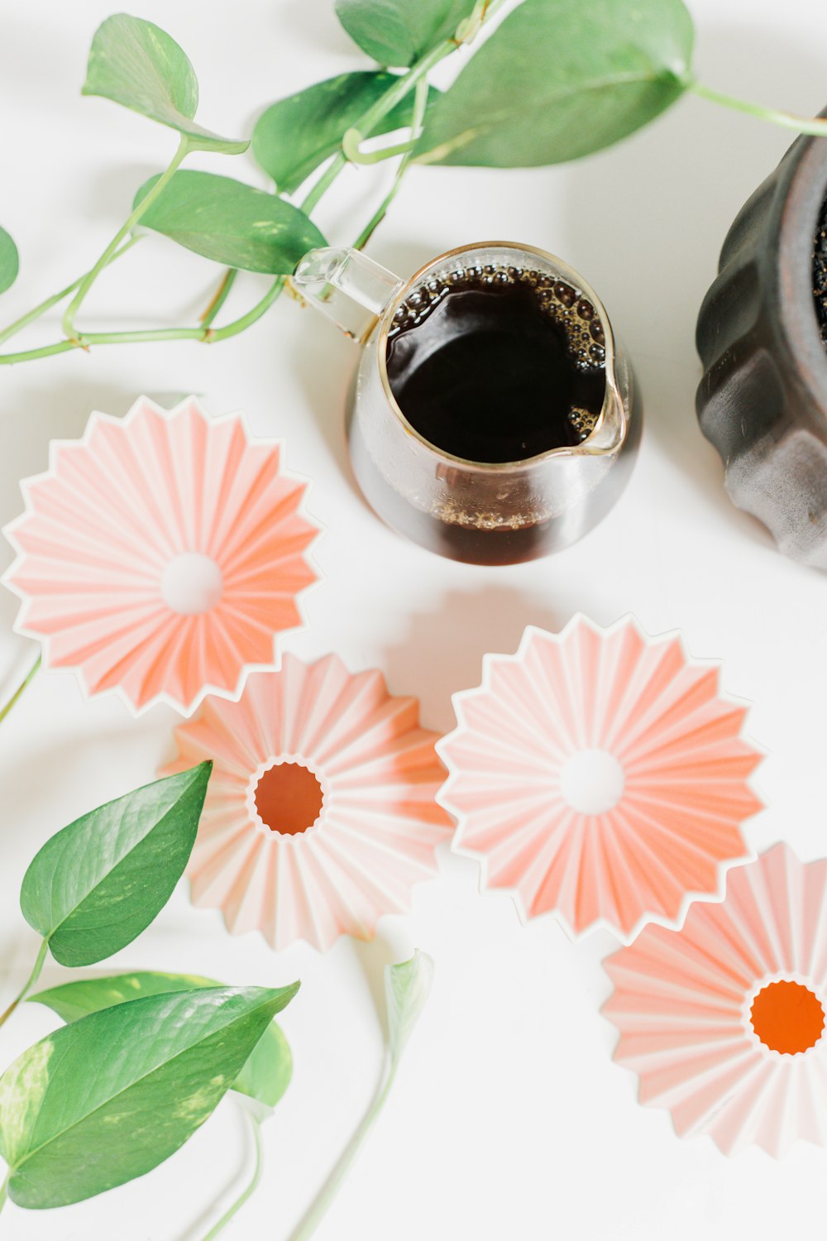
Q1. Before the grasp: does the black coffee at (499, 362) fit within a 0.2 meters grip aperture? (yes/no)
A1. yes

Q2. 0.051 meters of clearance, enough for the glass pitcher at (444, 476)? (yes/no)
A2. no

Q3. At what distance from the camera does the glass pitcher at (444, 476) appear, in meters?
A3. The glass pitcher at (444, 476) sits about 0.523 meters away.

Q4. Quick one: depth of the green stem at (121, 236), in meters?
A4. Roughly 0.518 meters.

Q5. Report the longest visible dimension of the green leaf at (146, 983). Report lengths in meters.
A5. Looks like 0.100 meters.

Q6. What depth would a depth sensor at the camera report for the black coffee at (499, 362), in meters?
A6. Roughly 0.548 meters from the viewpoint.

